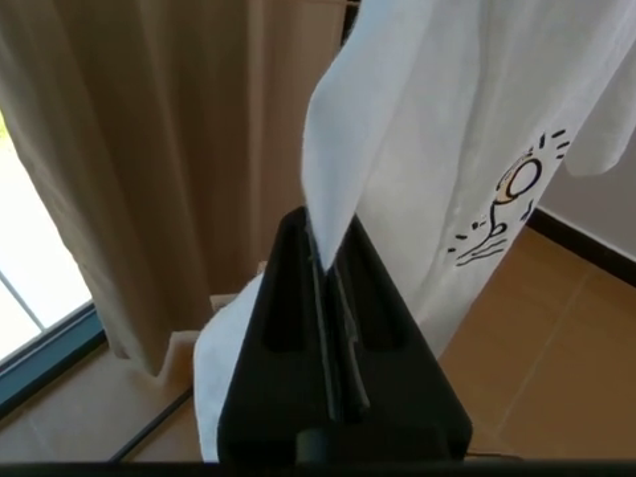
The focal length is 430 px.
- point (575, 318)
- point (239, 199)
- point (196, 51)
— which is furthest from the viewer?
point (575, 318)

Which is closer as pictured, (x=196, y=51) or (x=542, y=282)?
(x=196, y=51)

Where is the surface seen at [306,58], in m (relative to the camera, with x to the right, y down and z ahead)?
(-0.024, -0.384, 0.931)

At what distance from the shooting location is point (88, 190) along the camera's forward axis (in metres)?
0.667

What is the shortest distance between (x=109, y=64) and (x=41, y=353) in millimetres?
940

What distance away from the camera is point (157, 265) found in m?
0.968

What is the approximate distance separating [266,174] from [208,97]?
38.4 cm

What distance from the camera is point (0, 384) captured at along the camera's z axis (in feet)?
3.600

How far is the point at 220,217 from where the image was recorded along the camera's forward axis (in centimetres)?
106.8

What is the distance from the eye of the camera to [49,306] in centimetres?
121.8

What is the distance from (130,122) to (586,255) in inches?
59.81

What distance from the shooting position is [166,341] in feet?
3.791

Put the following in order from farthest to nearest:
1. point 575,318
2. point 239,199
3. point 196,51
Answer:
point 575,318
point 239,199
point 196,51

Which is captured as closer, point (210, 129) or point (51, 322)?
point (210, 129)

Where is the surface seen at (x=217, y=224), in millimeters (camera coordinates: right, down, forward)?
(-251, -35, 1082)

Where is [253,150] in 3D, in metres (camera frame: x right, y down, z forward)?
(-0.141, -0.193, 0.950)

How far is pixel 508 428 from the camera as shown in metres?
1.154

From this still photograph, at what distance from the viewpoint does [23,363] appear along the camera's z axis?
114.3cm

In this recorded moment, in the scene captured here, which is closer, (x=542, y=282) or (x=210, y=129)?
(x=210, y=129)

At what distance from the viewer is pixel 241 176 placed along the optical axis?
99.2cm

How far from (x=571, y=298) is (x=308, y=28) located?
1.189 metres

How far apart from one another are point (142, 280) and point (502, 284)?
3.720ft

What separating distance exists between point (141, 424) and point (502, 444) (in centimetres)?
92.6
